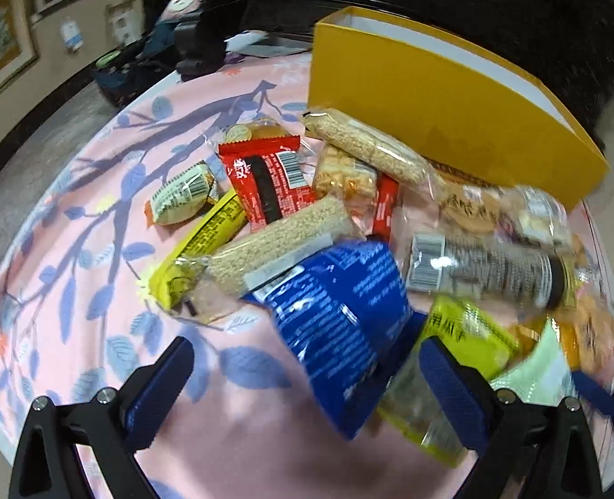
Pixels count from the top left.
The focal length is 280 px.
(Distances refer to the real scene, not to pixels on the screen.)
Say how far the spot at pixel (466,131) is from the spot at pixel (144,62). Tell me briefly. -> Approximately 161.8 centimeters.
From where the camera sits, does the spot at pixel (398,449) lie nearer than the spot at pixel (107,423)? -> no
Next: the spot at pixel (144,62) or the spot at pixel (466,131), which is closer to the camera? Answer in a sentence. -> The spot at pixel (466,131) is closer.
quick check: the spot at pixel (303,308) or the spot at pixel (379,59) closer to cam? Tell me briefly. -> Looks like the spot at pixel (303,308).
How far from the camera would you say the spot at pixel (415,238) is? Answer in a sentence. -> Its depth is about 16.9 centimeters.
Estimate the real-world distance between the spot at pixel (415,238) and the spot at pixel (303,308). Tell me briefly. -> Approximately 8.8 centimeters.
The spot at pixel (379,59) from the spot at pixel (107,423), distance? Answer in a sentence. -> I get 25.5 centimeters.
